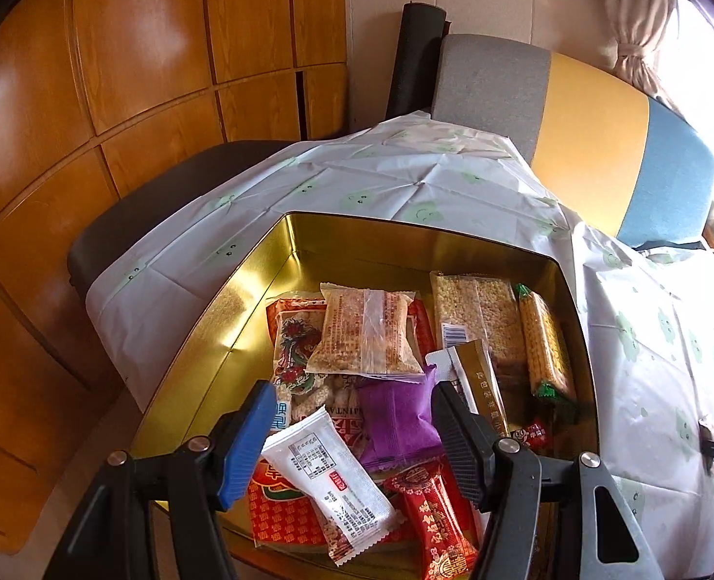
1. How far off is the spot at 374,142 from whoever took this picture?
61.4 centimeters
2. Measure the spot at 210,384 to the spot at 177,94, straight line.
79.0 centimeters
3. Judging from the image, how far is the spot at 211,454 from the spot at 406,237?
25.1 centimeters
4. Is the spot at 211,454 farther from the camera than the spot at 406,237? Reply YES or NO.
NO
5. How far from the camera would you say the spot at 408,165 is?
49.2 centimeters
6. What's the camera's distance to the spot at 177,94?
56.6 centimeters
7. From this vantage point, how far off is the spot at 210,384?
21.1 centimeters
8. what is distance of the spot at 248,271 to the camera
24.6 centimeters
